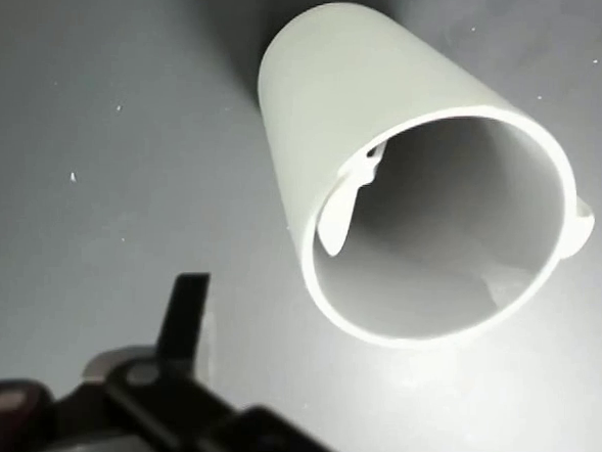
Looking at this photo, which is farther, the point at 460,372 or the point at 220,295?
the point at 460,372

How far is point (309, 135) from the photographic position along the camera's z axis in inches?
8.98

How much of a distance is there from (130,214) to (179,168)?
3.2 centimetres

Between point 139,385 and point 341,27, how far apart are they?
19.9cm

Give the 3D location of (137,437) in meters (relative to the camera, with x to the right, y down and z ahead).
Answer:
(-0.023, 0.030, 0.106)

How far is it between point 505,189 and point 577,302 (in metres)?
0.202

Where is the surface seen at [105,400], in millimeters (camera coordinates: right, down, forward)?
(-29, 26, 111)

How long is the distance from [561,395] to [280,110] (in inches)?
11.90

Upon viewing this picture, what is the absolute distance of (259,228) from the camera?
0.359 metres

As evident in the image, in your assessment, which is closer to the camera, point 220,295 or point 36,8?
point 36,8

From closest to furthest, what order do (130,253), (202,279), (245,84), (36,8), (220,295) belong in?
(202,279) → (36,8) → (245,84) → (130,253) → (220,295)

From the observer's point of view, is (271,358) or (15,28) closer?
(15,28)

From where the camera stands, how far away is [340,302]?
0.234m

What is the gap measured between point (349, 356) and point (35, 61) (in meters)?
0.227

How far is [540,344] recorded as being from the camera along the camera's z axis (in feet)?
1.451

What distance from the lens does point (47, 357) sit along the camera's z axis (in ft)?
1.231

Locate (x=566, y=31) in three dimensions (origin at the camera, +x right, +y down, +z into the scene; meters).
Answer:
(0.118, -0.087, 0.337)

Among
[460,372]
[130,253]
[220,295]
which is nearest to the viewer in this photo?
[130,253]

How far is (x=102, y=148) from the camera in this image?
1.054 ft

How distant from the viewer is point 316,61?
0.858ft

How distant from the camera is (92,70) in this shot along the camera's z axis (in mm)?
302

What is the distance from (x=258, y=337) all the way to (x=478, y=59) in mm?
178

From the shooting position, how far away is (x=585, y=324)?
0.440m
